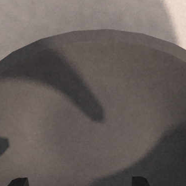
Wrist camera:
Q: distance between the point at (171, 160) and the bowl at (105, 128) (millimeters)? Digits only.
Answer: 37
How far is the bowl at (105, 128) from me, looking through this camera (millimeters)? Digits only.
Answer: 106
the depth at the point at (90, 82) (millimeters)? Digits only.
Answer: 96
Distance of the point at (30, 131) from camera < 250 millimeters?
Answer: yes
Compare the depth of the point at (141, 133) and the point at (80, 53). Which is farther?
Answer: point at (141, 133)
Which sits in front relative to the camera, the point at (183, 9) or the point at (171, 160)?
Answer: point at (183, 9)
